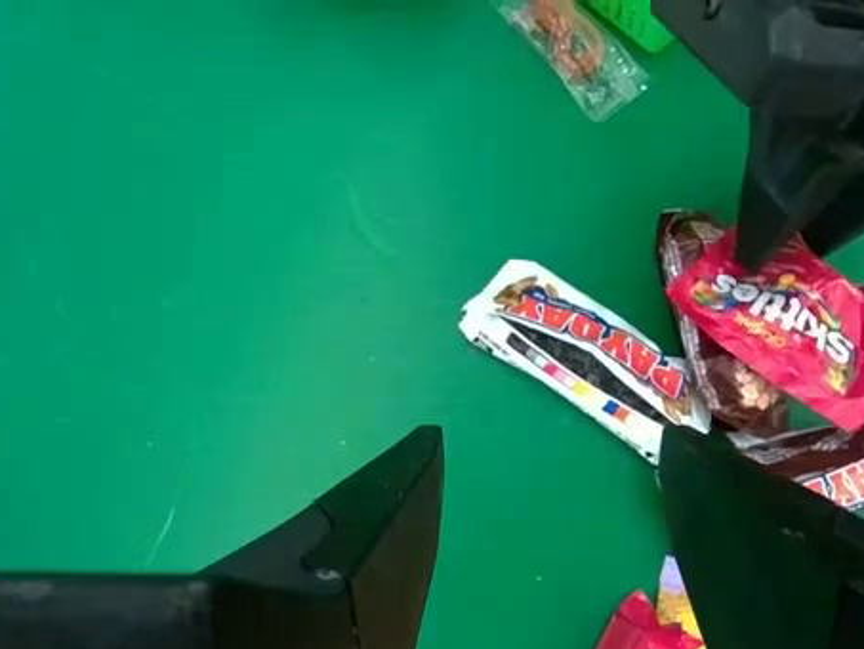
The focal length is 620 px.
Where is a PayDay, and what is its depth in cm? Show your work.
Location: (592, 359)
Endpoints: (566, 398), (620, 317)
Apparent size = sqrt((620 - 566)^2 + (398 - 317)^2) = 97 px
Real size ≈ 3.7 cm
Depth = focal length * real size / apparent size = 620 * 3.7 / 97 = 23.6 cm
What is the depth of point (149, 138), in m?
0.264
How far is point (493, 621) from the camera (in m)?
0.219
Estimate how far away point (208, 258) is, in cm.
25.1
